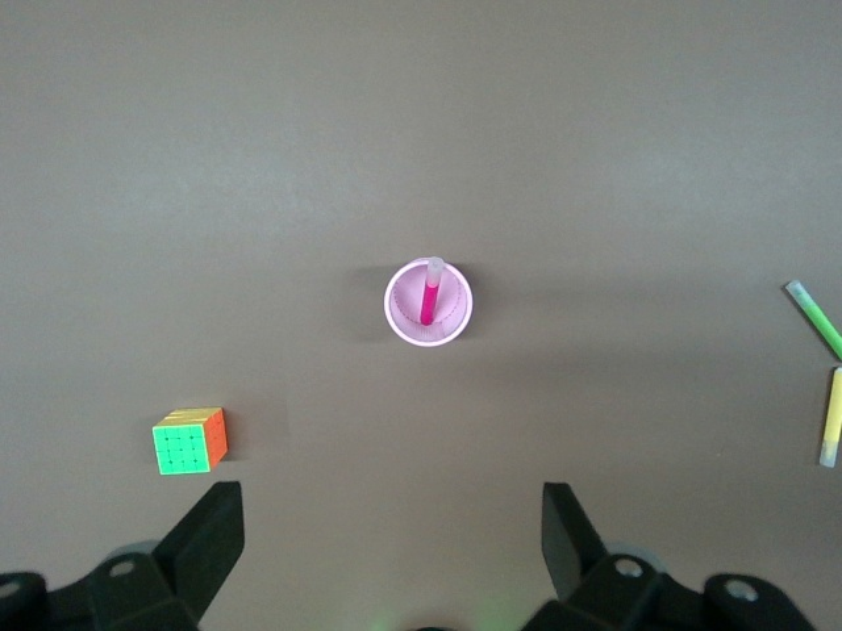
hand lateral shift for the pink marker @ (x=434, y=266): 1.9 cm to the right
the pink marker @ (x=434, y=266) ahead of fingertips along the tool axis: 35.2 cm
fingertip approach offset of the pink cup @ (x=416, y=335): 39.5 cm
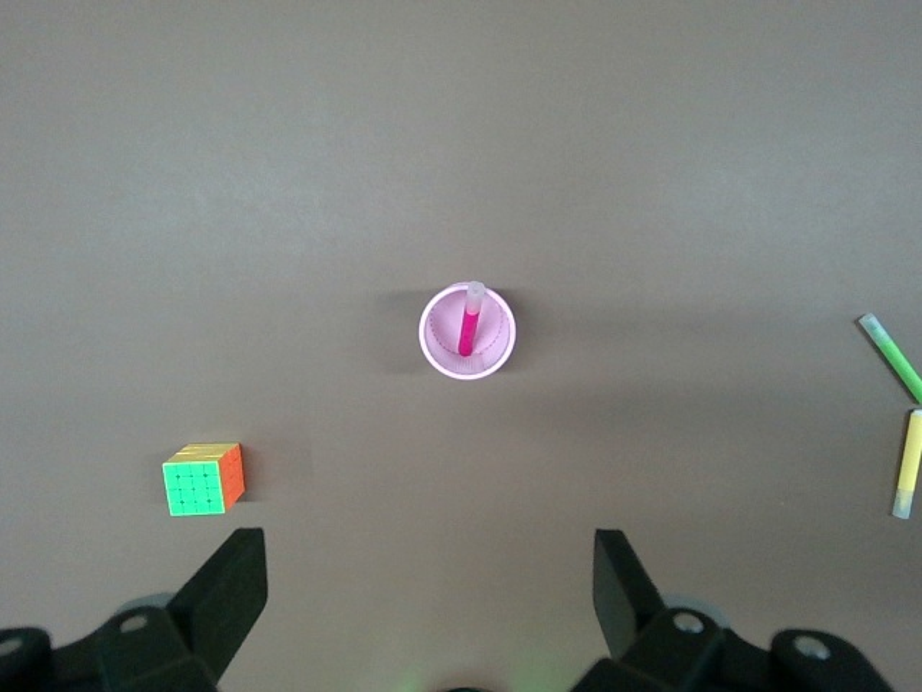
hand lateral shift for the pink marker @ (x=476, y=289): 1.9 cm to the right
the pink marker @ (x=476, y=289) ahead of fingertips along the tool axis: 35.3 cm
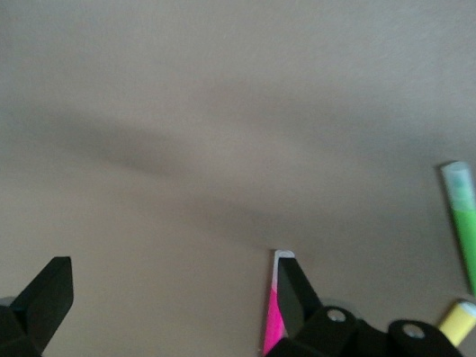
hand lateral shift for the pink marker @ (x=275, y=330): 8.2 cm to the right
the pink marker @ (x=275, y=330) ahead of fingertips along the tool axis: 14.2 cm
